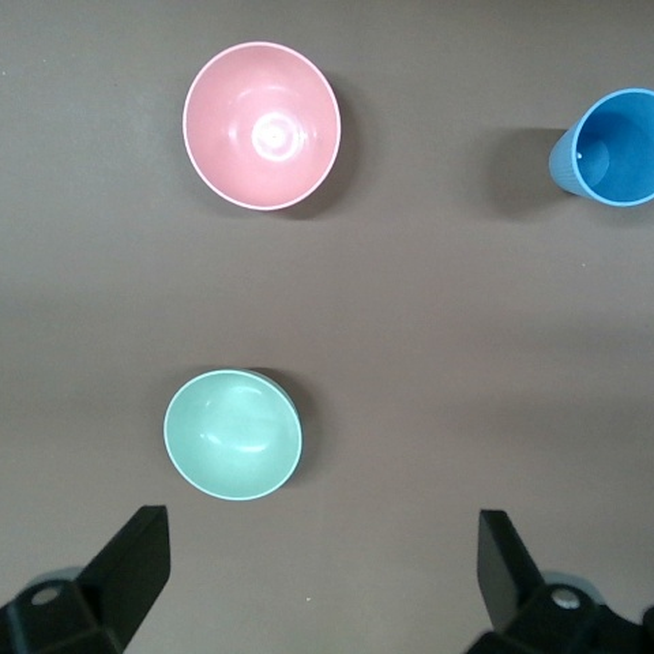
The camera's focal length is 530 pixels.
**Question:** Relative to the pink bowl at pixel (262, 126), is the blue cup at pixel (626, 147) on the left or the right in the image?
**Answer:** right

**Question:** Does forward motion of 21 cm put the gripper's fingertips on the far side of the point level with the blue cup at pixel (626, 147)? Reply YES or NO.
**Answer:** NO

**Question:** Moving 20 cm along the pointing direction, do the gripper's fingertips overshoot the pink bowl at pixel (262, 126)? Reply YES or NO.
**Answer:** NO

